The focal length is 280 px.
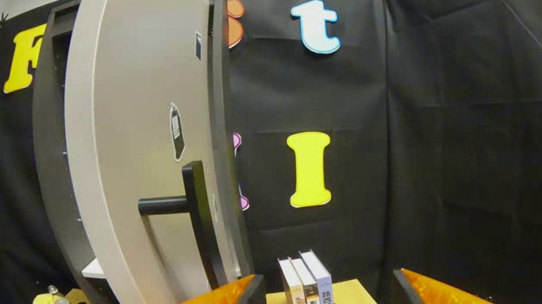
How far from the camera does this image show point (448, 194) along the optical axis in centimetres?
71.3

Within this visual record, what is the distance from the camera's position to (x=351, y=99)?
91.9cm

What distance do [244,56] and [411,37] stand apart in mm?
562

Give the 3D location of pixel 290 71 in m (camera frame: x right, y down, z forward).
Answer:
(0.055, -0.301, 0.888)

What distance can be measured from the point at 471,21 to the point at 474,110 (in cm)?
29.7

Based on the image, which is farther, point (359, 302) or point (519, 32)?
point (359, 302)

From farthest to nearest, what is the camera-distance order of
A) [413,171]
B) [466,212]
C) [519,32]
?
[413,171] → [466,212] → [519,32]

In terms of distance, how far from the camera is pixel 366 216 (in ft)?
3.176

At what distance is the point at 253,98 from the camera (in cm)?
88.1

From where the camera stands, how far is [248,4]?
85.4 centimetres

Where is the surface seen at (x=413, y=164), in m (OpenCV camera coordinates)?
(0.470, 0.047, 0.855)

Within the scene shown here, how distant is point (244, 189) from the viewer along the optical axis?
907mm

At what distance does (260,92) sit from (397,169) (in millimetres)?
557

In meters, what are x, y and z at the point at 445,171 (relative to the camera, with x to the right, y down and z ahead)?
(0.512, 0.066, 0.723)

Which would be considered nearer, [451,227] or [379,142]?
[451,227]

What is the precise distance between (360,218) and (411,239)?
0.704 feet

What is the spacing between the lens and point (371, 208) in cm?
96.8

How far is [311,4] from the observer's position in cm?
87.8

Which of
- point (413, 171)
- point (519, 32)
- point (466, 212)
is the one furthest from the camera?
point (413, 171)

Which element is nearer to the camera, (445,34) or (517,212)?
(517,212)

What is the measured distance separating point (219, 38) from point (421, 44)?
695 mm

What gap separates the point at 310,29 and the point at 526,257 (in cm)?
103.1

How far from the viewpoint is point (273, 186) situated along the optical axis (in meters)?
0.918
